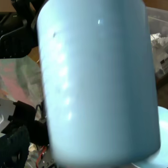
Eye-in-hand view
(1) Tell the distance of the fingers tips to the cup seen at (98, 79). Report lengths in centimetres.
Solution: ~4.8 cm
